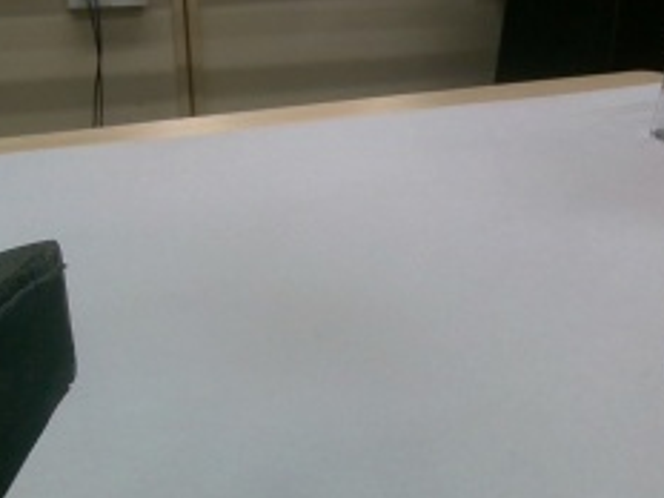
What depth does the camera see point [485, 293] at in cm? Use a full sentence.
Point [485, 293] sits 28.3cm from the camera.
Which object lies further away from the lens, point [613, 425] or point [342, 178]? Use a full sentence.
From the camera's viewpoint, the farther of point [613, 425] and point [342, 178] is point [342, 178].
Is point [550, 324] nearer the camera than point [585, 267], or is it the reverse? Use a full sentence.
Of point [550, 324] and point [585, 267], the one in front from the camera's view is point [550, 324].
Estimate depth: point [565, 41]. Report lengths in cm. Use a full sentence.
The distance between the lens and point [565, 41] is 143.3cm.
